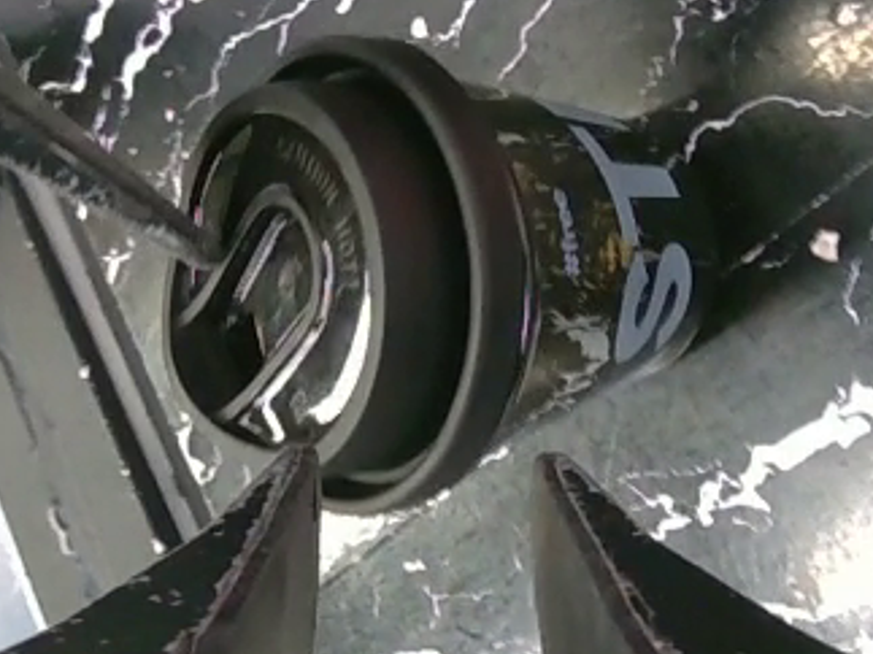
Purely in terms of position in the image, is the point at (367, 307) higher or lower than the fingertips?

In the image, the point at (367, 307) appears higher than the fingertips.

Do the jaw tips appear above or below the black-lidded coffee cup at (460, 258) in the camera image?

The jaw tips appear below the black-lidded coffee cup at (460, 258) in the camera image.

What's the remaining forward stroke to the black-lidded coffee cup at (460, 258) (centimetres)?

3.8 cm from the fingertips.

